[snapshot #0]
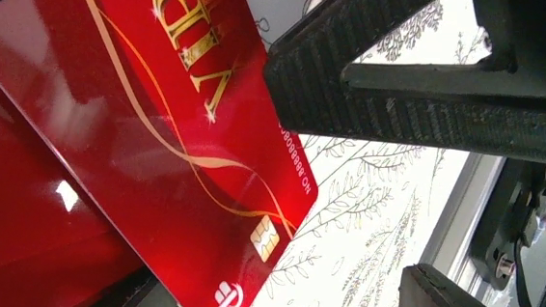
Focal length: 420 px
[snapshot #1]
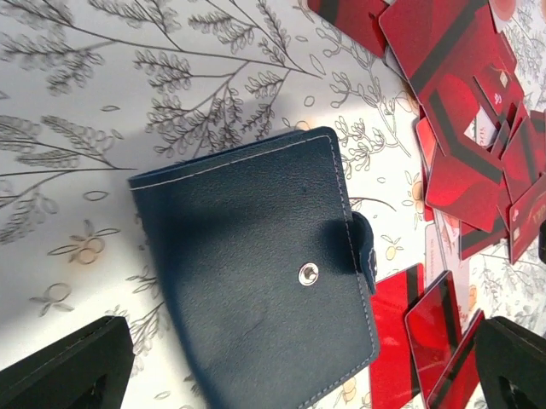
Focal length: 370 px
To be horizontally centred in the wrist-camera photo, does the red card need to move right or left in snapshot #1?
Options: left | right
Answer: left
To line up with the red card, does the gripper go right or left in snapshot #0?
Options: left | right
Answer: left
